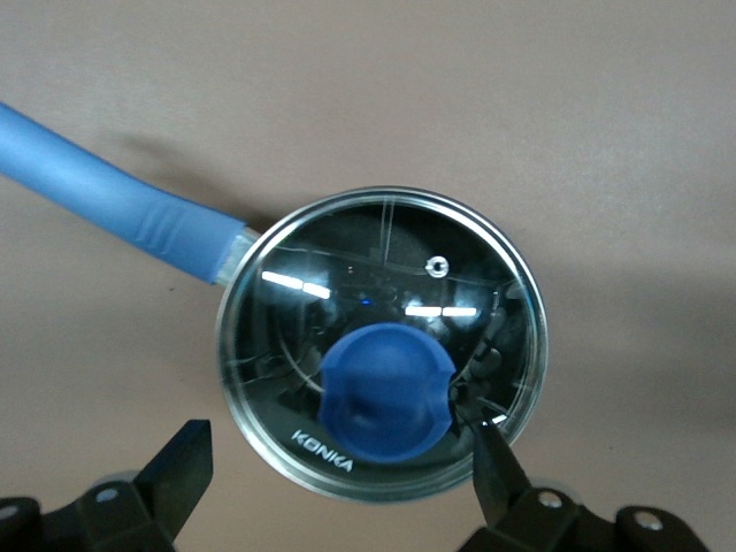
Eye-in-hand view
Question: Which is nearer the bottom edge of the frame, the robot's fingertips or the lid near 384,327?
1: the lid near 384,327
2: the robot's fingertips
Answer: 2

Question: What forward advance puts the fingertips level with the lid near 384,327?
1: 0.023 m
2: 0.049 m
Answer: 1

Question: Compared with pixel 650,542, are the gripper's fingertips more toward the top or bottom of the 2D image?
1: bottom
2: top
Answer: 2

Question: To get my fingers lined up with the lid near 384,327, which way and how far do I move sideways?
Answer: right 0.016 m

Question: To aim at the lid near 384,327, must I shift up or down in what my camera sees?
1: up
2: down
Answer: 1

